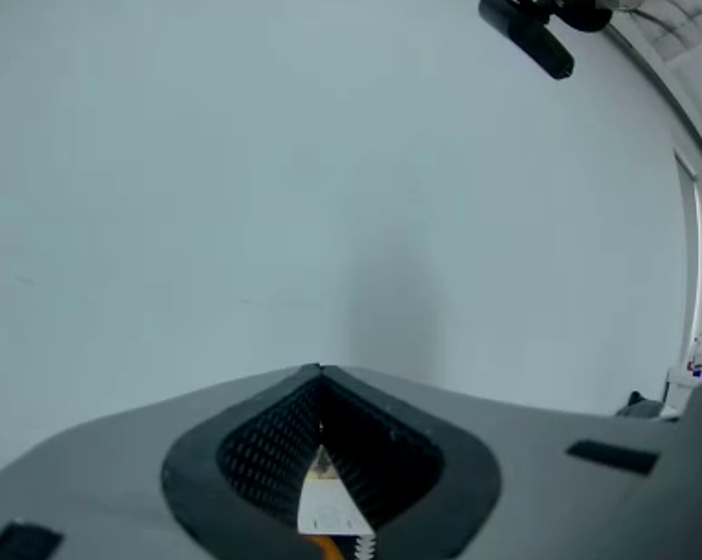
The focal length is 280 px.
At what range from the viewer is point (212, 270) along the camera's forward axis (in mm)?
484

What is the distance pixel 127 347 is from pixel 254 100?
571 millimetres

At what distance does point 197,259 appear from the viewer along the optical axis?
474 mm

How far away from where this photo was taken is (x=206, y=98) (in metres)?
0.446

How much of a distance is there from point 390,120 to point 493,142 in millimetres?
303

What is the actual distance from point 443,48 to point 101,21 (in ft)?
3.058

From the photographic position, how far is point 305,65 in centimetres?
49.6

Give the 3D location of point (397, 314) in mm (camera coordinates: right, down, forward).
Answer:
(98, 74, 587)

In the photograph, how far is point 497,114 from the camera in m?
0.645

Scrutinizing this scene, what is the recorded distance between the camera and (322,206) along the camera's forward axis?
53.0 cm

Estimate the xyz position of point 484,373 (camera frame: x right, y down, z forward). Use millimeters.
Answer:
(329, 238, 665)

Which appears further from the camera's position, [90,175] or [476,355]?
[476,355]

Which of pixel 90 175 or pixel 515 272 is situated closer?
pixel 90 175

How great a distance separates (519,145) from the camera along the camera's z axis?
0.670 meters

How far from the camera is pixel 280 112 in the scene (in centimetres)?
49.1

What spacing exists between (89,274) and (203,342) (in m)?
0.273

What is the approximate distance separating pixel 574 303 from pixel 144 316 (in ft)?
3.678

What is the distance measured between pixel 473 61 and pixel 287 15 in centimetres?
53.6

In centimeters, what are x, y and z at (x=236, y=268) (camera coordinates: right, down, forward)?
(-21.5, -1.6, 49.5)

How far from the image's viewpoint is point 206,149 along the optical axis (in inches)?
18.06
